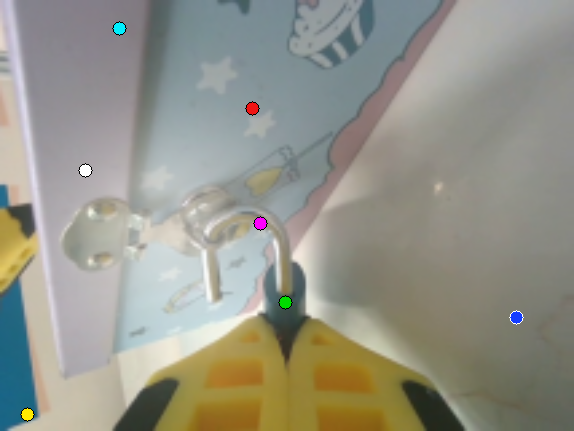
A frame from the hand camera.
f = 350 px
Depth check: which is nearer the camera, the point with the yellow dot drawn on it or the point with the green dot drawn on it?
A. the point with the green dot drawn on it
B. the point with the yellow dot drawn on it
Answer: A
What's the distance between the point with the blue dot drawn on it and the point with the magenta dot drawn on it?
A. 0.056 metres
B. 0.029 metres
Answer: A
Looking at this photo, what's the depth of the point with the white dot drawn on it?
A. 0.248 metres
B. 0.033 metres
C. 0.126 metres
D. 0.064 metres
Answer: D
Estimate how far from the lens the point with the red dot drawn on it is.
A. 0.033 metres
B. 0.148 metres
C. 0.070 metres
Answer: C
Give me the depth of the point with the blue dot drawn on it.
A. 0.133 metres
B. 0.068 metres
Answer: B
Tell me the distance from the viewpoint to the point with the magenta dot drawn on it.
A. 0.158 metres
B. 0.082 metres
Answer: B
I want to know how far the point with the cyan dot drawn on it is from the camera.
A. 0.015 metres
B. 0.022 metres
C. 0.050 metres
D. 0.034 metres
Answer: C
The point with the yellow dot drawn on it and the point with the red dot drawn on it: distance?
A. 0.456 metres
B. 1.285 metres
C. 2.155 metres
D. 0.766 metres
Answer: D
